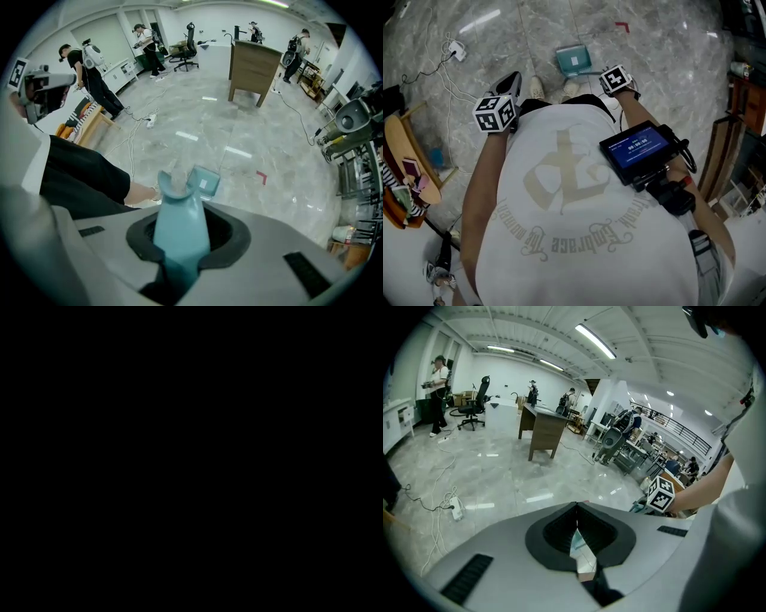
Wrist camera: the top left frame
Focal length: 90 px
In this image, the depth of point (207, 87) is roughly 1.236 m.
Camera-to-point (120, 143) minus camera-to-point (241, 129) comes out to 0.207 m.
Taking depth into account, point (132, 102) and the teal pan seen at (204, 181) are 1.955 m apart.
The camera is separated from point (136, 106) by 1.346 m.
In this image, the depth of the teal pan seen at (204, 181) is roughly 0.687 m.
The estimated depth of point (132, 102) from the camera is 1.458 m.
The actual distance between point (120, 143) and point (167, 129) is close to 0.740 m.
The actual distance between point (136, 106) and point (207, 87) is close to 1.246 m.
